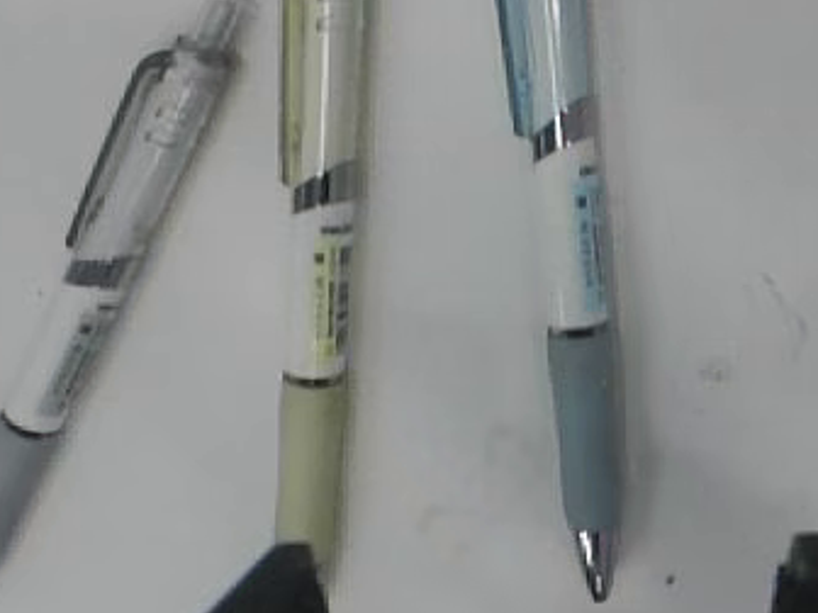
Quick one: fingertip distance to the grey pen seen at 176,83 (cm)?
13.8 centimeters
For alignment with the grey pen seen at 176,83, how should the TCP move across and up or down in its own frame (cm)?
left: 6.4 centimeters, then up: 2.3 centimeters
